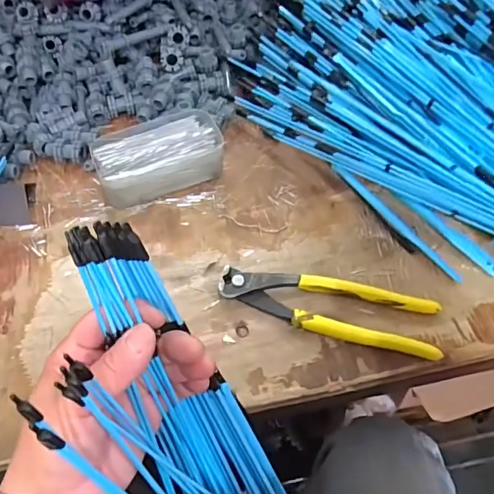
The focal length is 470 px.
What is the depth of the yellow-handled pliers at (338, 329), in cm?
36.0
